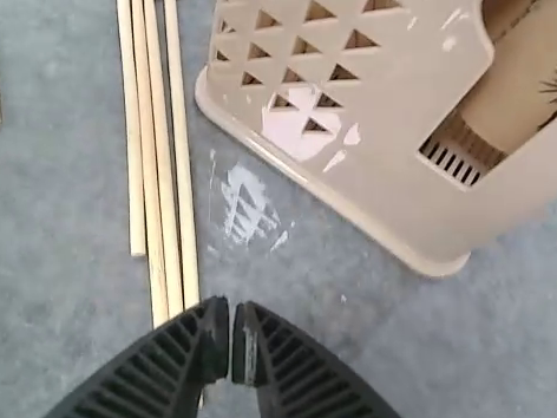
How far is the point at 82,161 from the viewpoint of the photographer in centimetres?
21.7

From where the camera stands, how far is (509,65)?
14.9 cm

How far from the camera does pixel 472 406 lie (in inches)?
8.15

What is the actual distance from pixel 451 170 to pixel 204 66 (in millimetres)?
122

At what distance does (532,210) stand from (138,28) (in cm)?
18.4

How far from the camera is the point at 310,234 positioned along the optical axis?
0.738 feet

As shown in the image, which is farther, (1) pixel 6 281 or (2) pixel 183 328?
(1) pixel 6 281

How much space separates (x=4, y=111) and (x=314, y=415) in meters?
0.191

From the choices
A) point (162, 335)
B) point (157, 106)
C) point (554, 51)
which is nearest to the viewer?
point (162, 335)

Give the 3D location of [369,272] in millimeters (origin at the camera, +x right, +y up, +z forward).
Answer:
(38, -27, 223)

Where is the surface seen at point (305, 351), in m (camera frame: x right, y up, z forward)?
(0.006, -0.029, 0.110)

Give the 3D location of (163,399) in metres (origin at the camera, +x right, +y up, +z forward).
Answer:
(-0.021, -0.034, 0.095)

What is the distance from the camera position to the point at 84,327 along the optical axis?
189 millimetres

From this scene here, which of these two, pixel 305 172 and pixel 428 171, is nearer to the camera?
pixel 428 171

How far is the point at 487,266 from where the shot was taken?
236 millimetres

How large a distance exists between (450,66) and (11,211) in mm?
163

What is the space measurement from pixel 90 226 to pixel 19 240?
2.5cm

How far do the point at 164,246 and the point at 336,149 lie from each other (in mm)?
77

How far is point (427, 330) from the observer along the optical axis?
0.217 m

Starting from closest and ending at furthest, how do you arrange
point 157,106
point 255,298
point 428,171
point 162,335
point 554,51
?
point 162,335, point 554,51, point 428,171, point 255,298, point 157,106

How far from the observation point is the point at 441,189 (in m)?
0.188

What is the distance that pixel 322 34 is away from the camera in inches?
6.68
